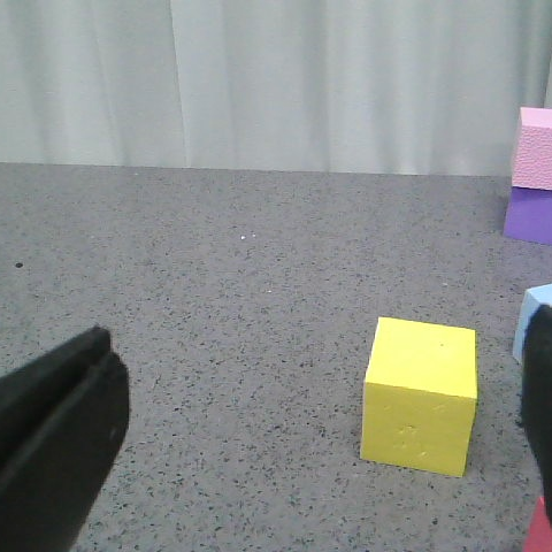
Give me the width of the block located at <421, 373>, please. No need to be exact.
6 cm.
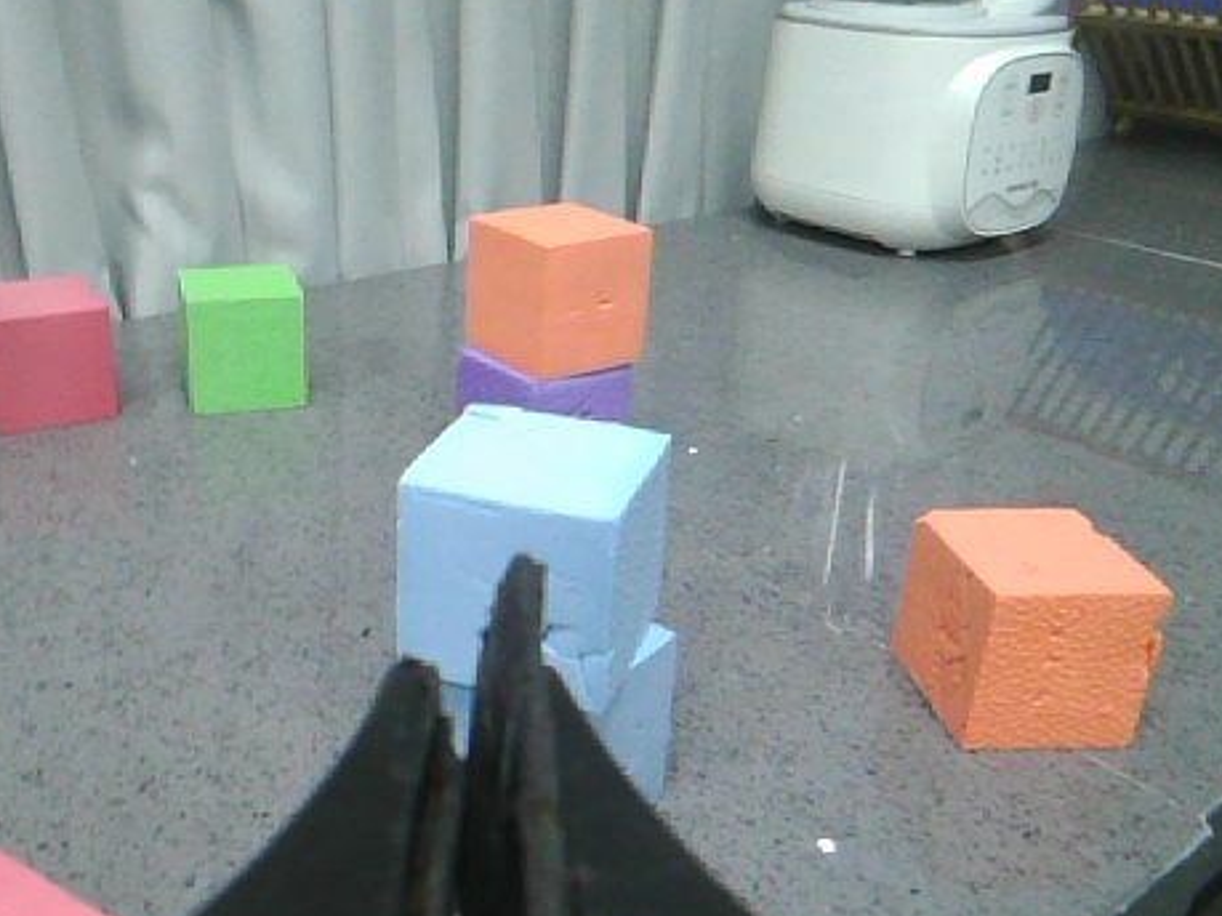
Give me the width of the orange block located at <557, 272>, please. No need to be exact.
8 cm.
